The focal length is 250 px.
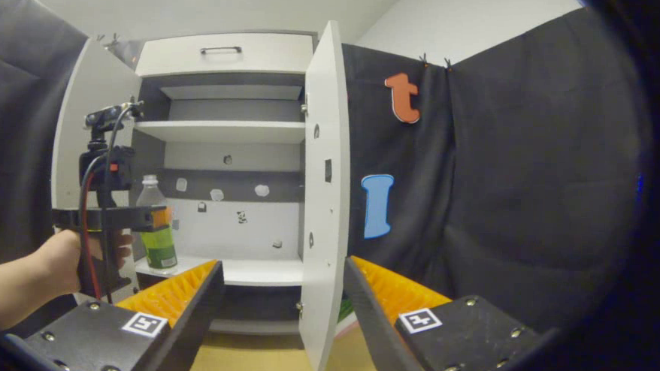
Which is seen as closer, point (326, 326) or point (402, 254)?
point (326, 326)

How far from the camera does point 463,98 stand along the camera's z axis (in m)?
1.08

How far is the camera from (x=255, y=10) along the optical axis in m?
1.54

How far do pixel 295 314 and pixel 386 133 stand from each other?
0.88 metres

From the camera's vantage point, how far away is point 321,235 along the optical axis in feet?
1.39

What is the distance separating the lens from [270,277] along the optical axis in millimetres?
604

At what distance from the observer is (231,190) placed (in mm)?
785

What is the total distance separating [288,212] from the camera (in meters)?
0.86

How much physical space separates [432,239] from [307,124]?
970mm

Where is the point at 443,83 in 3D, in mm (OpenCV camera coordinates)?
(677, -618, 1152)

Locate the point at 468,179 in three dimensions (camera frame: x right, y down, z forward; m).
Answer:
(0.706, -0.017, 1.073)

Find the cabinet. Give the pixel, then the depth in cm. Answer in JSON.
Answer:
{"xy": [328, 187], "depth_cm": 38.7}

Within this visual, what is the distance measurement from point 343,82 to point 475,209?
1032 mm

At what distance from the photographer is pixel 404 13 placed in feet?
4.85

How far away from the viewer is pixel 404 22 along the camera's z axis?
4.938 feet

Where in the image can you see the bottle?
[158,239]

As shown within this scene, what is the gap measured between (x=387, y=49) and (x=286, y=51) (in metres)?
1.63

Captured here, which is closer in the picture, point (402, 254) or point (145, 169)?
point (145, 169)

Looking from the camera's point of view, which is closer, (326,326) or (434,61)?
(326,326)
